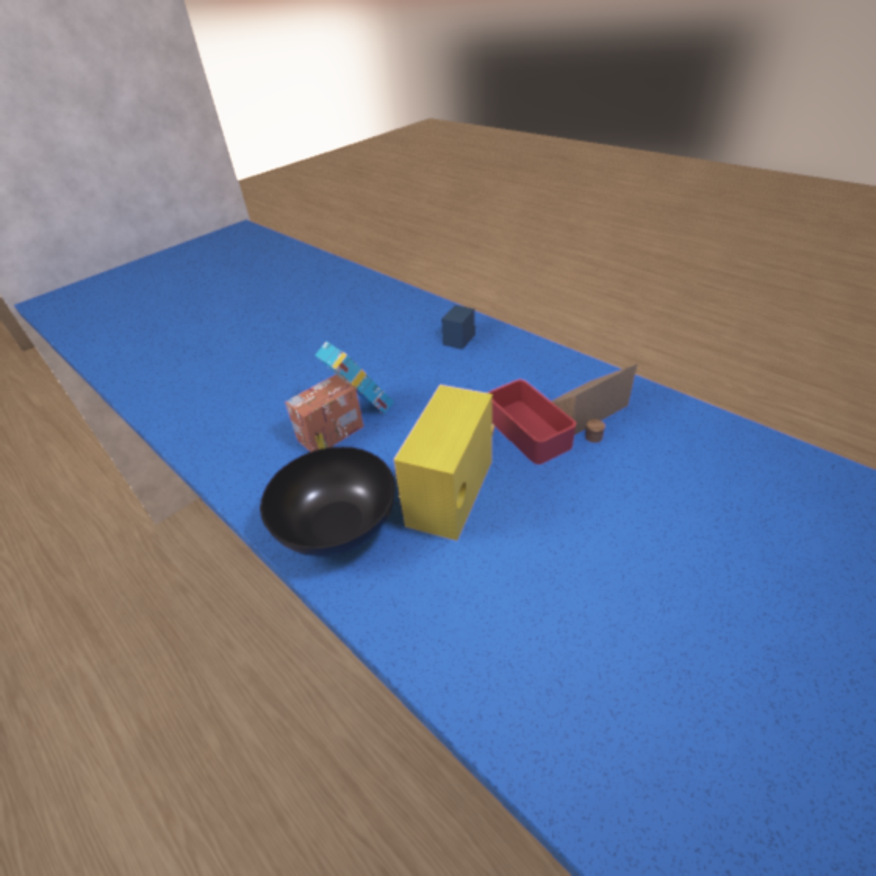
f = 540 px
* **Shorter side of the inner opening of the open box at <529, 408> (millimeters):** 67
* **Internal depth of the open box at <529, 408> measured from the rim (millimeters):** 43
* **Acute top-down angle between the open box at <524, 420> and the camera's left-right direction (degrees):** 60
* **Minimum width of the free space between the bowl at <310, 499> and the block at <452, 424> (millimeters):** 8
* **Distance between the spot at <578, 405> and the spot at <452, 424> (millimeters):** 223
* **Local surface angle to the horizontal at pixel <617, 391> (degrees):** 90
